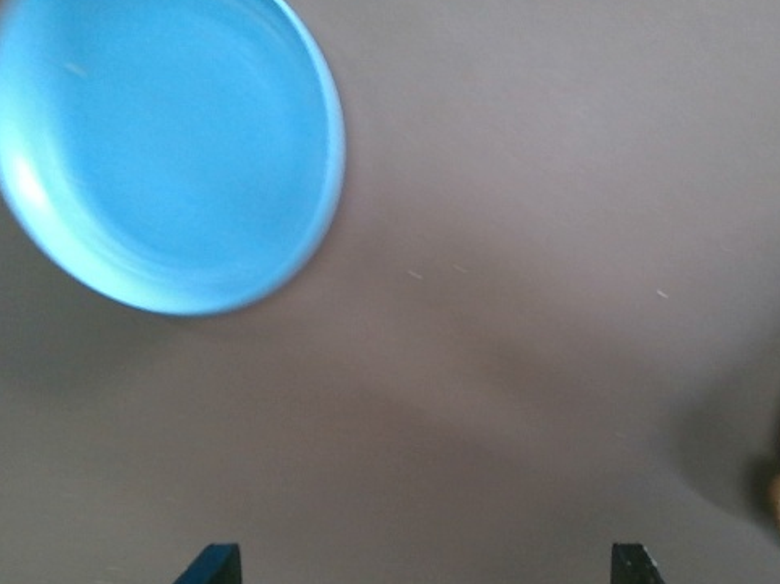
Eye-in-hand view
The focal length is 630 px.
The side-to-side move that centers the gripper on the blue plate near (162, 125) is 0.165 meters left.
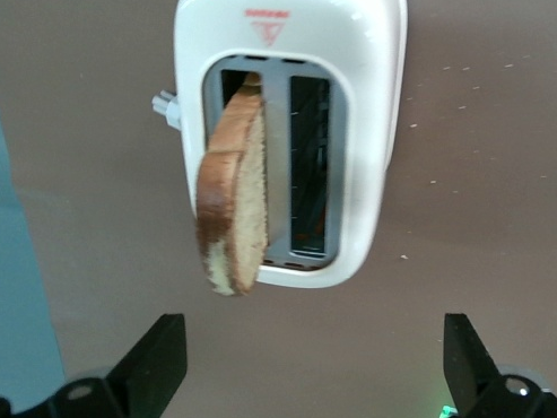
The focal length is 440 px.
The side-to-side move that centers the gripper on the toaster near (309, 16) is 0.008 meters left.
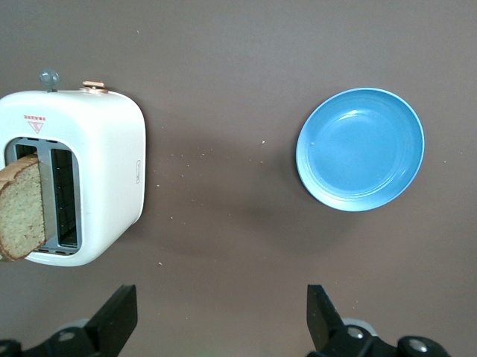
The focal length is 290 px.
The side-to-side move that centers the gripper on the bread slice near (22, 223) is 0.237 meters left.
